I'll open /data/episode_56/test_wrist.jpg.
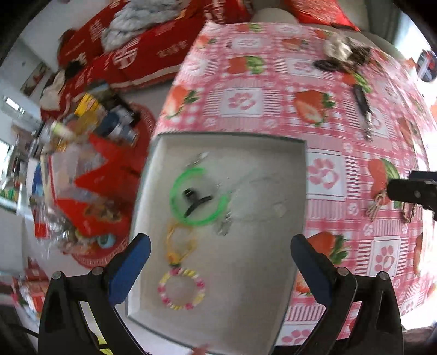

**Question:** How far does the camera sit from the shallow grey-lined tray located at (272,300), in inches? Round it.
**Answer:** 7

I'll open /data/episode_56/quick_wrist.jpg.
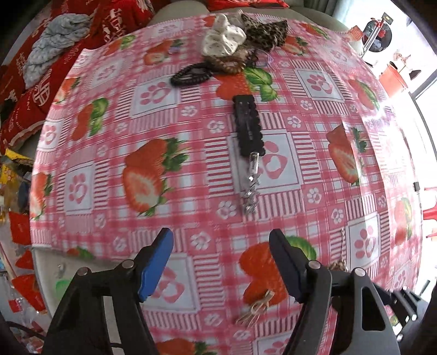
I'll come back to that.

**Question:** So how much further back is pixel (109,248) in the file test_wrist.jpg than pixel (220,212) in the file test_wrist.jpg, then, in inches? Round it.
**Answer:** 10

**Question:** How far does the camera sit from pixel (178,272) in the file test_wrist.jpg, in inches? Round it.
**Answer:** 8

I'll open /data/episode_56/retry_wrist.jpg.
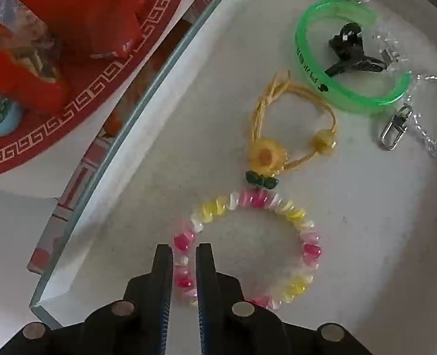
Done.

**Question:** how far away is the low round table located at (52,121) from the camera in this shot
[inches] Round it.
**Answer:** 14

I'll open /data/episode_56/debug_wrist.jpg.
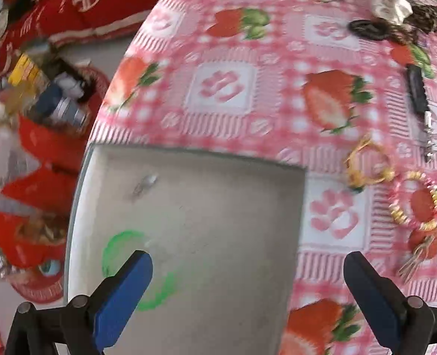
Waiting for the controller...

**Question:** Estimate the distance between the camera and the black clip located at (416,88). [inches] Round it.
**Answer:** 8

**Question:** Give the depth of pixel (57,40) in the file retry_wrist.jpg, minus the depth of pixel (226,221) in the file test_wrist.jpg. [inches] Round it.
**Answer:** 4

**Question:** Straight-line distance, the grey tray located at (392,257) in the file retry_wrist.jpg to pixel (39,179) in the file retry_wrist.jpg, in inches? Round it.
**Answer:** 20

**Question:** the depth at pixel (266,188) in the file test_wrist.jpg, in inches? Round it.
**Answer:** 8

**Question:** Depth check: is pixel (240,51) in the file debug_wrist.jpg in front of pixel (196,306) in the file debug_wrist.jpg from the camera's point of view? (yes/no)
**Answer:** no

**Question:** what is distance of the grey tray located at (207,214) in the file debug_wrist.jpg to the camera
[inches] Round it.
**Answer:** 8

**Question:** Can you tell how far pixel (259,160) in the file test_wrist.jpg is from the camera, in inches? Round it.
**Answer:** 9

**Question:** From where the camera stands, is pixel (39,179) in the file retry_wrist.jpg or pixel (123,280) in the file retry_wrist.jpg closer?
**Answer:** pixel (123,280) in the file retry_wrist.jpg

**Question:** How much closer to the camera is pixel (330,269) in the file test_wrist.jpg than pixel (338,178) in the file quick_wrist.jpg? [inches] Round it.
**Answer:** 4

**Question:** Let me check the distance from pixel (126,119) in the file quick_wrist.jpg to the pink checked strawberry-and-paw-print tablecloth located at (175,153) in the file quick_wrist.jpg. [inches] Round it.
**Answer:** 4

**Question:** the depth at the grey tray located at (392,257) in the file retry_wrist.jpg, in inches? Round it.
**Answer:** 5

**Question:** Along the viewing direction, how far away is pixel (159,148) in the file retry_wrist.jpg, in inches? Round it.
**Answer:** 6

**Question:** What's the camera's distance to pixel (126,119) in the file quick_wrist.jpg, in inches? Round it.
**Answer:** 8

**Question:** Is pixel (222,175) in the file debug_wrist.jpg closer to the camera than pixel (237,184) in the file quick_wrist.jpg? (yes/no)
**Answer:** no

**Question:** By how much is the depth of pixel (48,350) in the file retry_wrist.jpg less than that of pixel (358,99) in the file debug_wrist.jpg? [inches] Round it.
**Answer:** 6

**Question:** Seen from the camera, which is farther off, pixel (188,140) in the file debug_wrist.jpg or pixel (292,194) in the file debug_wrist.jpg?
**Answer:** pixel (188,140) in the file debug_wrist.jpg

